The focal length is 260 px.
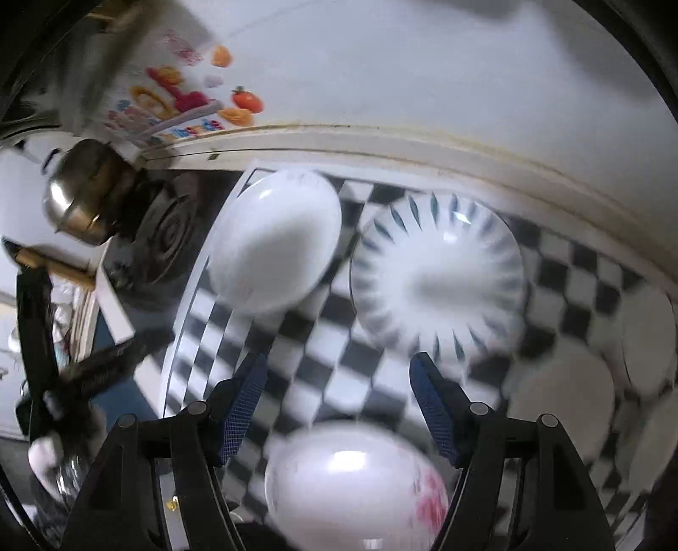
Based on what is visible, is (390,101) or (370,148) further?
(370,148)

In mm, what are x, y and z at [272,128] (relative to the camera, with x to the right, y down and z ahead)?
(-119, -287, 397)

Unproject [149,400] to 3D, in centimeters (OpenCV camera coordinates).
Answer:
(-42.8, 25.5, 43.4)

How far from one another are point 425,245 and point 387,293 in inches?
3.02

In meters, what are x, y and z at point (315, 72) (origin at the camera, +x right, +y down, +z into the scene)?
(-0.028, -0.265, 0.241)

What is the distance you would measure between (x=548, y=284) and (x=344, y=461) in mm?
317

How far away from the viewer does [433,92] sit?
212mm

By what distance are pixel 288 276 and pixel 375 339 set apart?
15.1 centimetres

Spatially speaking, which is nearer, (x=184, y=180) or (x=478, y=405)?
(x=478, y=405)

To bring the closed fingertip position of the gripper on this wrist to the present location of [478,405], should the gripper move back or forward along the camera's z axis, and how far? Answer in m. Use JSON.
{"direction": "back", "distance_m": 0.057}

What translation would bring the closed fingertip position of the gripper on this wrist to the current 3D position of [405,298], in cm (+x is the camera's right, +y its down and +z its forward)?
(7.6, -2.4, 16.7)

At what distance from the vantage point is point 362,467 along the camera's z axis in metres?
0.249

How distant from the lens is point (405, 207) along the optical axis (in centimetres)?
31.0

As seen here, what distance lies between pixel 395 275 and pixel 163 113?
2.058 feet

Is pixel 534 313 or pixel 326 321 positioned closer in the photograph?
pixel 534 313

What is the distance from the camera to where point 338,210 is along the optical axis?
33.0 centimetres

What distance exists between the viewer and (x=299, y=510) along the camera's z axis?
0.237 metres

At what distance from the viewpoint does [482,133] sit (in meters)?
0.235

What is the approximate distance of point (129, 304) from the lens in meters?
0.535

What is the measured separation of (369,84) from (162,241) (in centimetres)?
52.1

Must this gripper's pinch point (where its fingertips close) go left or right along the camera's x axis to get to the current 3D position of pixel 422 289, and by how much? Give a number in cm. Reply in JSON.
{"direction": "right", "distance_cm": 9.6}

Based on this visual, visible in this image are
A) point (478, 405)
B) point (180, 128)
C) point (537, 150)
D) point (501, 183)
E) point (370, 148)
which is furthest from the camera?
point (180, 128)

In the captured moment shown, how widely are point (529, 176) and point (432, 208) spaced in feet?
0.465

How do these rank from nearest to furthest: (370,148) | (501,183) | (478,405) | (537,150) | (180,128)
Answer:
(478,405) → (537,150) → (501,183) → (370,148) → (180,128)

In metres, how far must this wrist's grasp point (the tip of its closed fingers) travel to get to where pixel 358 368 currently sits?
0.177

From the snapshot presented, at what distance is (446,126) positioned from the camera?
255mm

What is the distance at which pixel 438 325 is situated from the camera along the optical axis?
27.5 centimetres
